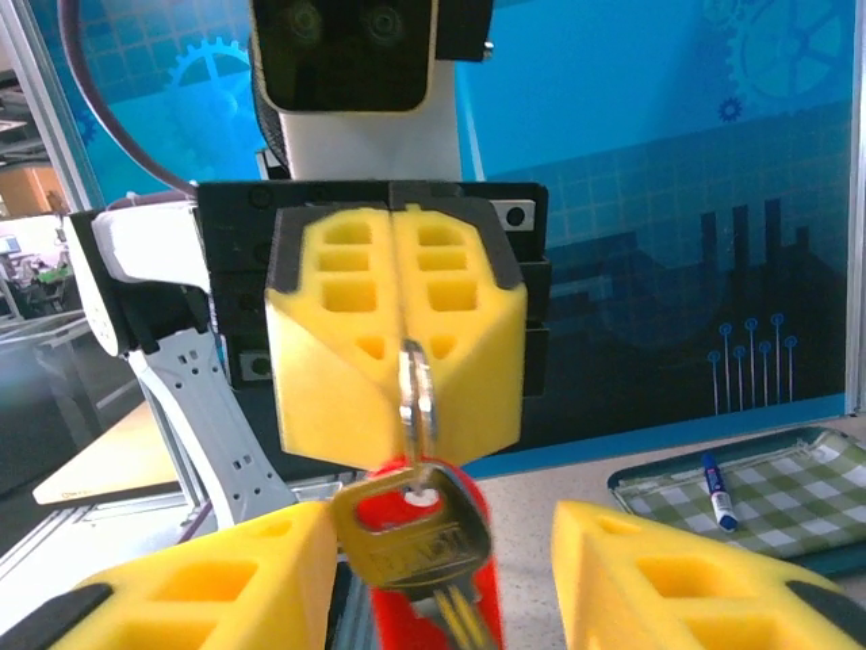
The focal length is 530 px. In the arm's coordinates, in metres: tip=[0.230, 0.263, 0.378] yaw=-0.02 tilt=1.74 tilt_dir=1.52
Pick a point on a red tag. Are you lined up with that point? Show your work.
Red tag: at (403, 630)
Spot straight below the gripper: (442, 527)
Error right in the picture ≈ -0.009 m
Error up in the picture ≈ -0.009 m
Picture right, in the arm's axes = (cos(yaw), sin(yaw)) = (cos(-0.02), sin(-0.02)) = (1.000, -0.020)
Picture up, in the arm's axes = (-sin(yaw), cos(yaw)) = (0.020, 1.000)
Move = error right × picture right + error up × picture up = -0.009 × (1.000, -0.020) + (-0.009) × (0.020, 1.000) = (-0.009, -0.009) m
Goal = tip + move = (0.230, 0.263) + (-0.009, -0.009) = (0.221, 0.254) m
Length of the move = √((-0.009)² + (-0.009)²) = 0.013 m
Lined up (within 0.02 m)? 0.013 < 0.02, so yes
